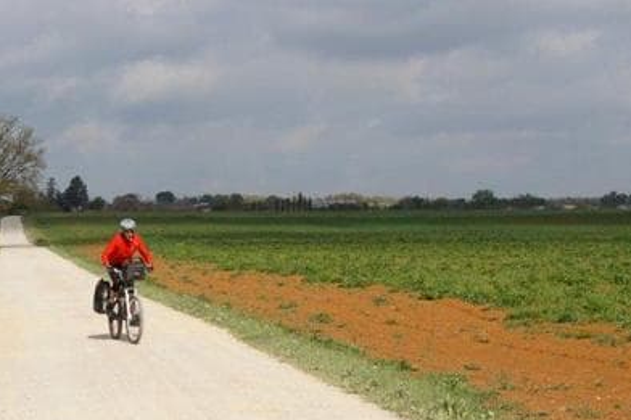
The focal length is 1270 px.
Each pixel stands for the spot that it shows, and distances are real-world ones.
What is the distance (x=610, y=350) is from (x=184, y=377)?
863 cm

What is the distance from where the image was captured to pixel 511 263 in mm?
52958

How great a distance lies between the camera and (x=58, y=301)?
31.7m

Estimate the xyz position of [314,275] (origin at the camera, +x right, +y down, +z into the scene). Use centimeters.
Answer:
(-3, 237, 4578)

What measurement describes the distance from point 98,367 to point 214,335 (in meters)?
4.89

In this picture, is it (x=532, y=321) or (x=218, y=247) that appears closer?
(x=532, y=321)

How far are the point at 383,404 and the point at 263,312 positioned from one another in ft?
50.9

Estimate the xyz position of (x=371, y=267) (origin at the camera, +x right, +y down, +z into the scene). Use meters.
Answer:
(2.18, 2.27, 50.11)

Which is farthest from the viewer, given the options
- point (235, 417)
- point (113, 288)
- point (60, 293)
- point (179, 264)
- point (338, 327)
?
point (179, 264)

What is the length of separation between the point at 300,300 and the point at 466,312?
18.6 ft

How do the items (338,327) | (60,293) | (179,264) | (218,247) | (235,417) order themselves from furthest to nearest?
(218,247)
(179,264)
(60,293)
(338,327)
(235,417)

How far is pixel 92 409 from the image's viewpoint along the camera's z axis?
47.0ft

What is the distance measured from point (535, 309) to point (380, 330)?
17.5 ft

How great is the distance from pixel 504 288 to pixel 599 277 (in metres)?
6.60

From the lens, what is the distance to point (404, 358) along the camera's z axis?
20835mm

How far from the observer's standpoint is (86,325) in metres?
24.9

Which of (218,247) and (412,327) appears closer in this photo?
(412,327)

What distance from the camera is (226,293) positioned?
122 feet

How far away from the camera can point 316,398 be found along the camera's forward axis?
1495 cm

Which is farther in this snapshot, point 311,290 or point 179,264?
point 179,264

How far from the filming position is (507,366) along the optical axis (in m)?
20.0

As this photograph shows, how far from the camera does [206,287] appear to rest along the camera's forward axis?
4019cm

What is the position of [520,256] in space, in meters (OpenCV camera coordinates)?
(9.53, 2.16, 59.19)
